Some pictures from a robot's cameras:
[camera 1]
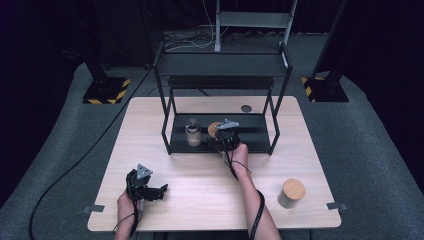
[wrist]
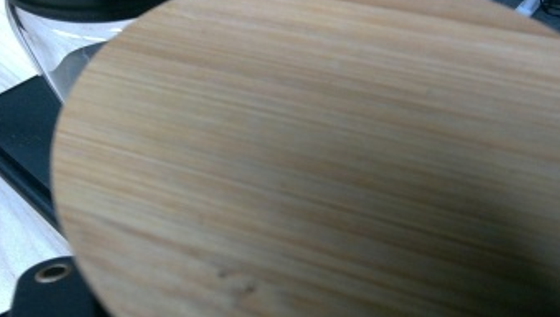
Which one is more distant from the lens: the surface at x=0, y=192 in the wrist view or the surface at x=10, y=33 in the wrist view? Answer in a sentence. I think the surface at x=10, y=33 in the wrist view.
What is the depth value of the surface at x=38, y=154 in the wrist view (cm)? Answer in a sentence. The depth is 16.4 centimetres.
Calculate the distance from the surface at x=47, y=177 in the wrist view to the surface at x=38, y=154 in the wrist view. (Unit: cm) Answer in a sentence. I get 1.5 centimetres.
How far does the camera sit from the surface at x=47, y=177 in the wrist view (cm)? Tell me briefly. 15.6 centimetres from the camera.
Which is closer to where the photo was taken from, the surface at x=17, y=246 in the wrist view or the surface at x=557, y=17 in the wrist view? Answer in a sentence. Pretty sure it's the surface at x=17, y=246 in the wrist view.
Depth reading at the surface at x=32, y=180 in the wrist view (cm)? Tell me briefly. Estimated at 15.4 centimetres.
